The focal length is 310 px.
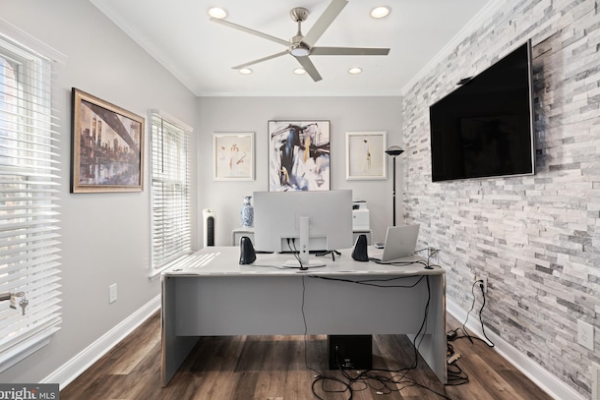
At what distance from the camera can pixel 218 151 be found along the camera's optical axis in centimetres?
431

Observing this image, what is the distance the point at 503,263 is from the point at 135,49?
11.3 feet

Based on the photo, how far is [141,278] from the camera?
2883 mm

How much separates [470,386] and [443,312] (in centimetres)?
47

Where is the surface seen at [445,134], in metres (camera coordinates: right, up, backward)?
(1.34, 0.61, -2.81)

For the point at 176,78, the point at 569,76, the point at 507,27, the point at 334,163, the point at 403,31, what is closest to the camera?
the point at 569,76

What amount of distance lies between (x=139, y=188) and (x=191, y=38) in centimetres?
144

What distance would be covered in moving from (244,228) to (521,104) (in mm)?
3222

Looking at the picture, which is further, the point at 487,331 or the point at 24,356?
the point at 487,331

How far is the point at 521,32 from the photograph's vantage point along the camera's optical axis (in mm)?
1998

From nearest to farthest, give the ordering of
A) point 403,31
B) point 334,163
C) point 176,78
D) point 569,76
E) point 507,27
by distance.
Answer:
point 569,76
point 507,27
point 403,31
point 176,78
point 334,163

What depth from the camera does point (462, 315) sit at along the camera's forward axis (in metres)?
2.78

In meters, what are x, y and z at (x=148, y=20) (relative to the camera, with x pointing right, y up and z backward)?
(-1.23, 1.46, -2.52)

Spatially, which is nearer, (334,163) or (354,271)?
(354,271)

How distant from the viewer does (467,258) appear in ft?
8.75

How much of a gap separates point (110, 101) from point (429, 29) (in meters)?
2.69

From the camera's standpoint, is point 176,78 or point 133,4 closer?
point 133,4

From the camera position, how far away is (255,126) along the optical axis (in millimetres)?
4301

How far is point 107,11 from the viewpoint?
2.33 meters

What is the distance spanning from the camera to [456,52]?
2808mm

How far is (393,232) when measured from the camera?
2.03 meters

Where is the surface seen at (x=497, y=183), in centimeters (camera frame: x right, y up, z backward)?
(146, 12, -226)

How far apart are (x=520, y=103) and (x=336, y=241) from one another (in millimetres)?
1407
